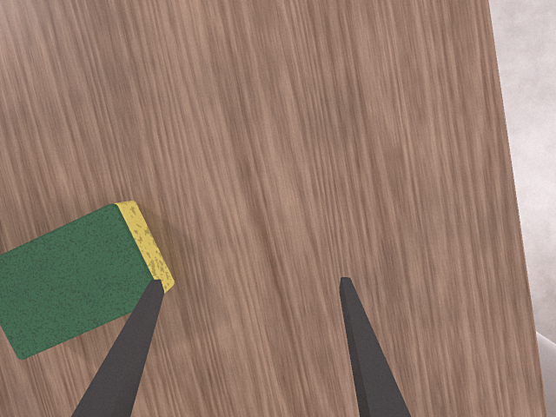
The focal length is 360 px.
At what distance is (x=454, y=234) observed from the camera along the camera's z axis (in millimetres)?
226

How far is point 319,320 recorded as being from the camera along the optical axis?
234 mm

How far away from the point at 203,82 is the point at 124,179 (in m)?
0.079

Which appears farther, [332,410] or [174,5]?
[332,410]

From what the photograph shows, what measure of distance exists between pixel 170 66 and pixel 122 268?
12.5 centimetres

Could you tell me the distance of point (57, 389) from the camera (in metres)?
0.246

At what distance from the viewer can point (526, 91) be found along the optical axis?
0.917 m

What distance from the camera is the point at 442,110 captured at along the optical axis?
219mm

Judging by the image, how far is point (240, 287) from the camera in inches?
9.23

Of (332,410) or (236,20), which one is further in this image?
(332,410)

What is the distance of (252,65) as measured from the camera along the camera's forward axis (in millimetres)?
220

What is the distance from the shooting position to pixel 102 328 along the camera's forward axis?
24.1 cm

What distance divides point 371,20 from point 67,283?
0.235 m

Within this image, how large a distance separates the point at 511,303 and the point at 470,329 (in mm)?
30

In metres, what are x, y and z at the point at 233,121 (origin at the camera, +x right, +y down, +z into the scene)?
(-0.028, -0.054, 0.224)

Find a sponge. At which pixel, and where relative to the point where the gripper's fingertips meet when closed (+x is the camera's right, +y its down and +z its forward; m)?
(77, 278), offset (-0.104, 0.011, 0.069)

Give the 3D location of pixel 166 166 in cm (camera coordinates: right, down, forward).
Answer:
(-7.1, -2.7, 22.8)
